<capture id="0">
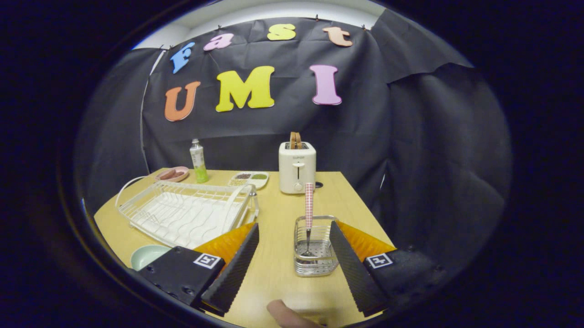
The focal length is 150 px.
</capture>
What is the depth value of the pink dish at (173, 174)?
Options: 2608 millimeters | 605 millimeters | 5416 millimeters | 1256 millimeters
605 millimeters
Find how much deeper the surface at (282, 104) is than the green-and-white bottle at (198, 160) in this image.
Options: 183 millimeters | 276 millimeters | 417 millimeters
183 millimeters
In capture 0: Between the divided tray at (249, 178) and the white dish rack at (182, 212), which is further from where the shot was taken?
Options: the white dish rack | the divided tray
the divided tray
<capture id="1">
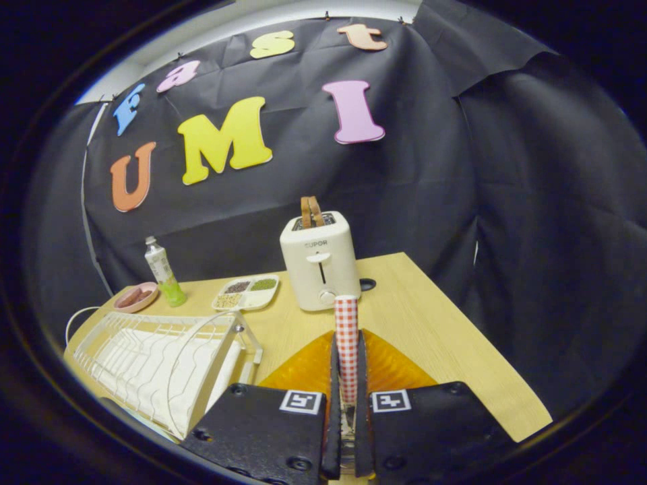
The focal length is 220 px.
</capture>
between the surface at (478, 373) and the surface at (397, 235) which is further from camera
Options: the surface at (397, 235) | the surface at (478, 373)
the surface at (397, 235)
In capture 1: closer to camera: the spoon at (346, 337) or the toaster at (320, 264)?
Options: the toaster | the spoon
the spoon
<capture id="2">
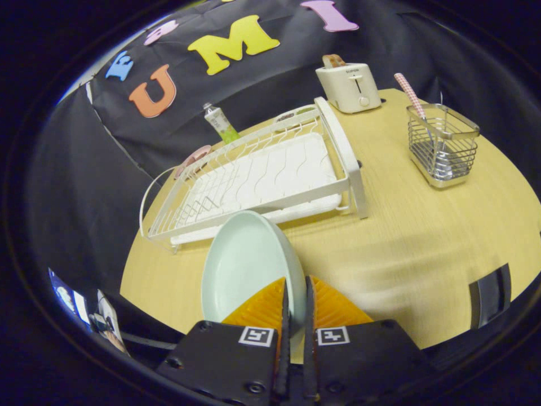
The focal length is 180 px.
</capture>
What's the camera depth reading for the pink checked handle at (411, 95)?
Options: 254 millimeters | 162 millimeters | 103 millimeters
162 millimeters
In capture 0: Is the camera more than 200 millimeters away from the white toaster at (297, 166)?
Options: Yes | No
Yes
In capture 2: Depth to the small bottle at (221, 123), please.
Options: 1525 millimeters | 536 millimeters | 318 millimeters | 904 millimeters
536 millimeters
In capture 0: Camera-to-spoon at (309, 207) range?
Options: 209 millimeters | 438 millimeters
209 millimeters
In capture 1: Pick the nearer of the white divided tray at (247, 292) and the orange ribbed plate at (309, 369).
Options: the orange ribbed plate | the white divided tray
the orange ribbed plate
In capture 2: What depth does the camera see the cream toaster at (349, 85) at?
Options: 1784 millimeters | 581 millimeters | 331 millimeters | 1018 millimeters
331 millimeters
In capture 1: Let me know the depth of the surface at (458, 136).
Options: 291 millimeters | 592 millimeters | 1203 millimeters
592 millimeters
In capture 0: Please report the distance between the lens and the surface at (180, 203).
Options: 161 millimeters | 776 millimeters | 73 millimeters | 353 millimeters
353 millimeters
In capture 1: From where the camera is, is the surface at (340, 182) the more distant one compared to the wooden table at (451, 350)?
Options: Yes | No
Yes
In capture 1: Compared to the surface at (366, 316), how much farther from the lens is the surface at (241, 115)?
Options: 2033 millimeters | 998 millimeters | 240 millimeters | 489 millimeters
240 millimeters
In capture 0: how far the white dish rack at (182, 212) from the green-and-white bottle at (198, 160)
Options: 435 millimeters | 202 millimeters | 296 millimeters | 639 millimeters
296 millimeters
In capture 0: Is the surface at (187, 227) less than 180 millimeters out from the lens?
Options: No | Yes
No
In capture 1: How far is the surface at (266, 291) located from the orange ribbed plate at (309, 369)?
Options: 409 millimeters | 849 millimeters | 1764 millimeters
409 millimeters
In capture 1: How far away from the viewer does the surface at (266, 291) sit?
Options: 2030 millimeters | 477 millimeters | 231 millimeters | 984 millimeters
477 millimeters
